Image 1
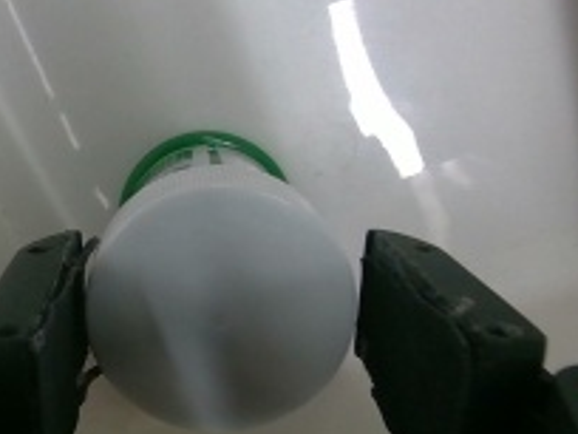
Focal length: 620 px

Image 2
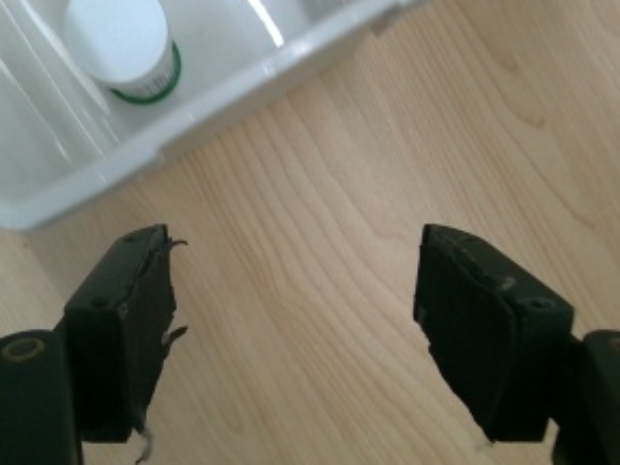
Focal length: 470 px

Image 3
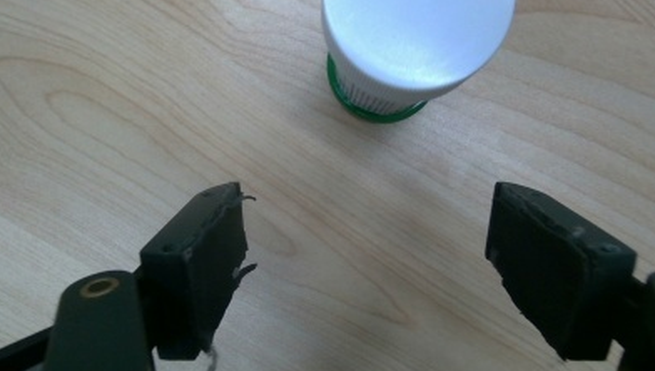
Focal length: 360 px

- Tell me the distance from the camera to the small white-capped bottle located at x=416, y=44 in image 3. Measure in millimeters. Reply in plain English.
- From the lens, the small white-capped bottle located at x=416, y=44 in image 3 is about 72 millimetres away.
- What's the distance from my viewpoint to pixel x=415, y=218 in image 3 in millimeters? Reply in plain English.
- As far as I can tell, pixel x=415, y=218 in image 3 is 130 millimetres from the camera.
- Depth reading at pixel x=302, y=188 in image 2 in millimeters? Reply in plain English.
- From the lens, pixel x=302, y=188 in image 2 is about 249 millimetres away.
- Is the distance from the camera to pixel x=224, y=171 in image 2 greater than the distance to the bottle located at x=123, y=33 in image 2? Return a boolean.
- True
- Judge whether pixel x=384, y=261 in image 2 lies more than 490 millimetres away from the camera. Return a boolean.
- False
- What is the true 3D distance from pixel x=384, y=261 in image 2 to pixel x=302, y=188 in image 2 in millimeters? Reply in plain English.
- The distance separating pixel x=384, y=261 in image 2 and pixel x=302, y=188 in image 2 is roughly 60 millimetres.
